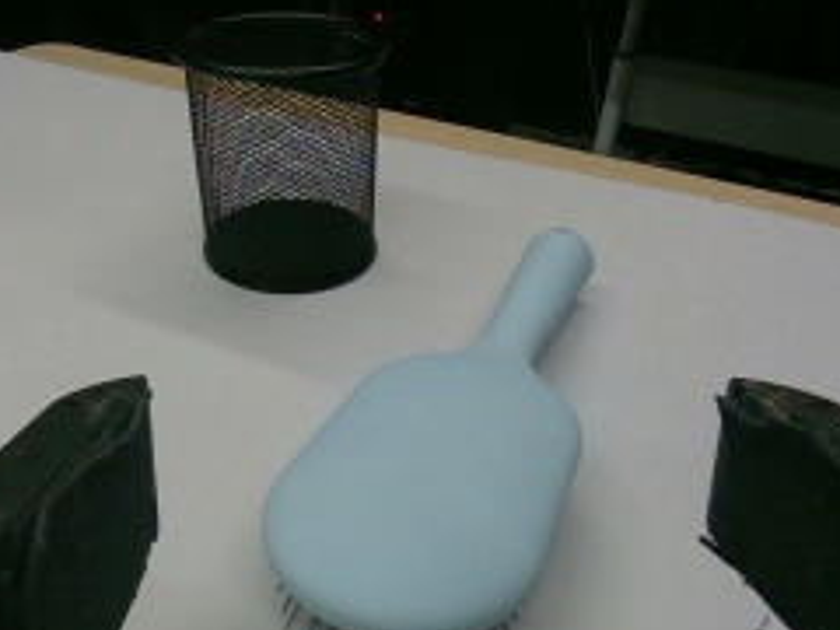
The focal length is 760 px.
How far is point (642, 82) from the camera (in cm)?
158.1
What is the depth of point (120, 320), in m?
0.320
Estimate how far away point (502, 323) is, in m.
0.279
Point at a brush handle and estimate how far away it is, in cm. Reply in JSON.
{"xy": [554, 267], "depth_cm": 30.9}
